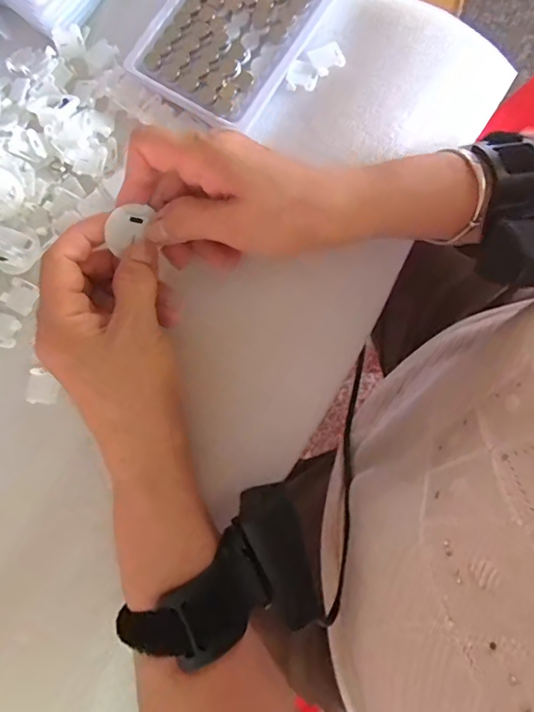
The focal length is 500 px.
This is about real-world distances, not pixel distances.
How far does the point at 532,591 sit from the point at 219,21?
0.338 meters

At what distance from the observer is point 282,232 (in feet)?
0.783

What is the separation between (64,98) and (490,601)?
35.4 centimetres

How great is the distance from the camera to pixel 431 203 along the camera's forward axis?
257 millimetres

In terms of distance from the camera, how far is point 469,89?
30.9cm

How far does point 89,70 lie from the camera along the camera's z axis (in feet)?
1.048

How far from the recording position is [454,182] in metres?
0.256

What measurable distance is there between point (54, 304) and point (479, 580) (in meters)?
0.210

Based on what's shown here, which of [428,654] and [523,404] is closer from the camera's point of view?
[428,654]

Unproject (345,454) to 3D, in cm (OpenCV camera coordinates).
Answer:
(6.3, 7.6, 41.2)

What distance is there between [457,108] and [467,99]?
0.010 meters

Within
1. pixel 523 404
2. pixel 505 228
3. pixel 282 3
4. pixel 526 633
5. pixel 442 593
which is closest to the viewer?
pixel 526 633

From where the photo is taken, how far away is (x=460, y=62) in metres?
0.305

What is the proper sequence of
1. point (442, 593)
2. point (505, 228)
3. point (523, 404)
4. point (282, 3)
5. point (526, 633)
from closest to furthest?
1. point (526, 633)
2. point (442, 593)
3. point (523, 404)
4. point (505, 228)
5. point (282, 3)

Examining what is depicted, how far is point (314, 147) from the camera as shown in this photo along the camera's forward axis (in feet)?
0.980

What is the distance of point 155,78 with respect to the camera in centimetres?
30.0

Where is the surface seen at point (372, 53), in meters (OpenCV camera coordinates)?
(0.068, -0.197, 0.300)

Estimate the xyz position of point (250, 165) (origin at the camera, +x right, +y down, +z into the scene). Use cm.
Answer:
(-0.8, -9.5, 23.6)

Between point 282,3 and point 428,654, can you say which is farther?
point 282,3

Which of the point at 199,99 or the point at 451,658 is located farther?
the point at 199,99

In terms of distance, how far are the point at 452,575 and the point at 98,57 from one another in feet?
1.189

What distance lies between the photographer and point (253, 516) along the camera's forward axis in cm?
27.3

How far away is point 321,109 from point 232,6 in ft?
0.297
